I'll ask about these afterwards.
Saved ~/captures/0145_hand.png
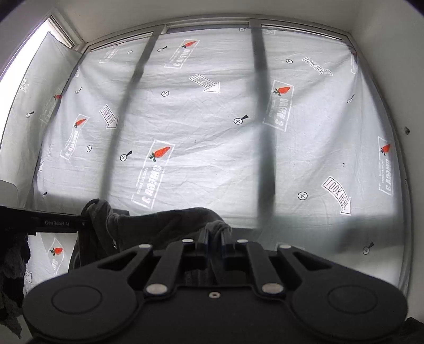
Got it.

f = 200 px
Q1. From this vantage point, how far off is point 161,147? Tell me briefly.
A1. The distance from the camera to point 161,147 is 63.0cm.

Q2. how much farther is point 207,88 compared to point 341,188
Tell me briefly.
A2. The difference in camera distance, point 207,88 minus point 341,188, is 15.3cm.

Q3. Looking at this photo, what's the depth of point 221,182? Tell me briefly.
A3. The z-distance from the camera to point 221,182 is 58.8cm.

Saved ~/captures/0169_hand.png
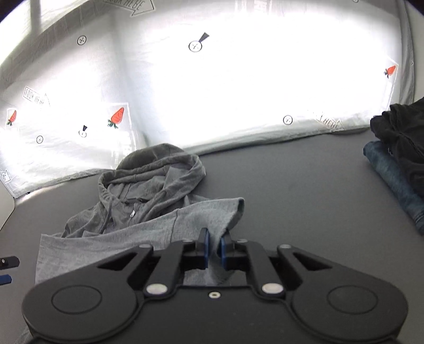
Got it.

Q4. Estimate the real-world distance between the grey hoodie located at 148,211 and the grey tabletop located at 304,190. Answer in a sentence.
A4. Taking depth into account, the grey hoodie located at 148,211 and the grey tabletop located at 304,190 are 29.4cm apart.

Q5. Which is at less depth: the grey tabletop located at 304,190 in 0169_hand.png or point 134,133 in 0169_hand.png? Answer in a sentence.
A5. Weighing the grey tabletop located at 304,190 in 0169_hand.png against point 134,133 in 0169_hand.png for camera distance, the nearer is the grey tabletop located at 304,190 in 0169_hand.png.

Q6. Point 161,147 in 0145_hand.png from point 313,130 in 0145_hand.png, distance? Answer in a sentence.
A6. A string stretched from point 161,147 in 0145_hand.png to point 313,130 in 0145_hand.png would measure 52.1cm.

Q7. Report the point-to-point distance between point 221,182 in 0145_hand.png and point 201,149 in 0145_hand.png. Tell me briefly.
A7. Point 221,182 in 0145_hand.png and point 201,149 in 0145_hand.png are 12.3cm apart.

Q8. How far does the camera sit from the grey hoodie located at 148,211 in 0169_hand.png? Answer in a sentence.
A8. The estimated depth of the grey hoodie located at 148,211 in 0169_hand.png from the camera is 33.8cm.

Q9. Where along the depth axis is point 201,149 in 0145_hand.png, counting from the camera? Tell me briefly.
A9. Measured from the camera, point 201,149 in 0145_hand.png is 61.4cm away.

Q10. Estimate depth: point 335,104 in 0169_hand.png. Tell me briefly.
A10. The photo places point 335,104 in 0169_hand.png at a depth of 47.7cm.

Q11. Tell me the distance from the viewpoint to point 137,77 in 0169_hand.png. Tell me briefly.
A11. Point 137,77 in 0169_hand.png appears at a camera distance of 38.6cm.

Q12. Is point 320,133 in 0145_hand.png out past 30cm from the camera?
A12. Yes.

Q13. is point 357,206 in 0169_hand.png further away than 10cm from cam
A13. Yes.

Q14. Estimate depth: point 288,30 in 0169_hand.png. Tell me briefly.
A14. Point 288,30 in 0169_hand.png sits 33.2cm from the camera.

